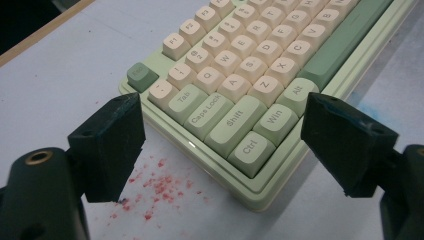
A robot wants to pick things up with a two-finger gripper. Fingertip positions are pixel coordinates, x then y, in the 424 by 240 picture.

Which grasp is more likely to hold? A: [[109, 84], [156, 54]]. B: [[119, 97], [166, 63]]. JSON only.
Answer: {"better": "B", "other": "slips"}

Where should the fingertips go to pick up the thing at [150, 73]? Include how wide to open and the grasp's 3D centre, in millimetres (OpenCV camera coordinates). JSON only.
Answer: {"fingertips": [[120, 93], [161, 63]], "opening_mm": 39, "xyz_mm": [-55, -32, 167]}

